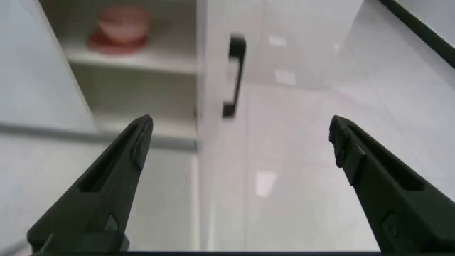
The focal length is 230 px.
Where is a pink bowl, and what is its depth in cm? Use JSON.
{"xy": [122, 20], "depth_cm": 68.4}
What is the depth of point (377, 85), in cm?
132.1
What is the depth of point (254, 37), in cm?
112.1
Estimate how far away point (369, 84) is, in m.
1.319
